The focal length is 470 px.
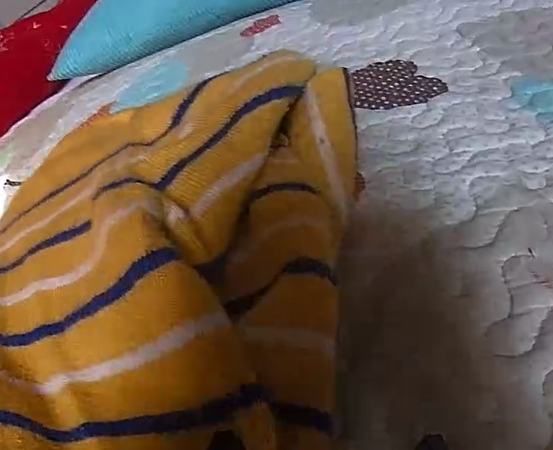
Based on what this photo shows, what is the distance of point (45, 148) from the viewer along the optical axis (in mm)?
486

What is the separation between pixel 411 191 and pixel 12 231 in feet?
0.667

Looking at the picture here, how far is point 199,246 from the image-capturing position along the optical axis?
141 mm

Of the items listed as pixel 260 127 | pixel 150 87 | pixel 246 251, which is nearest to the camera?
pixel 246 251

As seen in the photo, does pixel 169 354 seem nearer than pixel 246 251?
Yes

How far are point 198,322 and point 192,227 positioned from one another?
0.036 metres

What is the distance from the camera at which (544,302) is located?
0.429ft

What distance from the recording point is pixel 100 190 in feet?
0.581

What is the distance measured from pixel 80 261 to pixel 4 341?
0.047 meters

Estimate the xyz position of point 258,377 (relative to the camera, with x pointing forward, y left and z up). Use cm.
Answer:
(11.2, 0.5, -3.8)

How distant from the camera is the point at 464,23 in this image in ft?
0.988

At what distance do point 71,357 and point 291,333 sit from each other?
73 millimetres

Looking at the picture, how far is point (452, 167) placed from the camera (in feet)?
0.640

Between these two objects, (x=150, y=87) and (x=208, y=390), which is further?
(x=150, y=87)

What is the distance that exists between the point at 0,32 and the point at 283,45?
32.60 inches

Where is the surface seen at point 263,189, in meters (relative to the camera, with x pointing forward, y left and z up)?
(0.163, 0.005, 0.013)

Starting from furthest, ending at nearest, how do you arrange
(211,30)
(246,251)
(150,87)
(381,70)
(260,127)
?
(211,30), (150,87), (381,70), (260,127), (246,251)

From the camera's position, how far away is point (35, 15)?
901 millimetres

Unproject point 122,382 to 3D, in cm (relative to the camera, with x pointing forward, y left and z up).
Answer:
(11.9, 4.4, -4.2)

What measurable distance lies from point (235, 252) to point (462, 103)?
0.521ft

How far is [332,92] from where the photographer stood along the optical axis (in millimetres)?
218

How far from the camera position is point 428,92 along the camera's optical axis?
9.91 inches

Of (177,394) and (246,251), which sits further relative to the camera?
(246,251)
